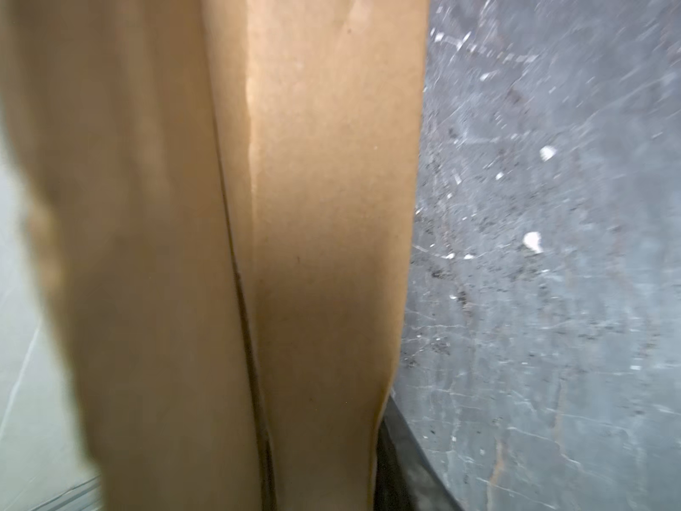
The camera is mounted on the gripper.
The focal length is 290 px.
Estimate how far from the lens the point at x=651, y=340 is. 170 mm
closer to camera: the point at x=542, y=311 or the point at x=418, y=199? the point at x=542, y=311
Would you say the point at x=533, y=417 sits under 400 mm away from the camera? yes
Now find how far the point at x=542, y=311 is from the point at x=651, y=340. 47 mm
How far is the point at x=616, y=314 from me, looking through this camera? 176 mm
